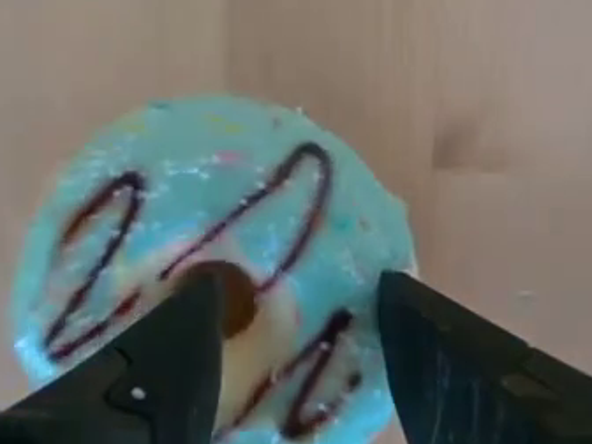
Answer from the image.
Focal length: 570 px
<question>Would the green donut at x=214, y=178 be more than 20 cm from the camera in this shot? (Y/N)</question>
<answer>N</answer>
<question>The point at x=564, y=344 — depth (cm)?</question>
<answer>13.2 cm</answer>
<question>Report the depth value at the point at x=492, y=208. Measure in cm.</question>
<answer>12.8 cm</answer>
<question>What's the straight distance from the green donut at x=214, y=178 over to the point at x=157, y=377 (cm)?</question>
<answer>4.8 cm</answer>
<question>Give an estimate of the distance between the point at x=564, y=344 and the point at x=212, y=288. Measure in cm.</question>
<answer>8.3 cm</answer>
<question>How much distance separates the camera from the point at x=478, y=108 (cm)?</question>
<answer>12.5 cm</answer>
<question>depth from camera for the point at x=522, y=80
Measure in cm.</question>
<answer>12.4 cm</answer>
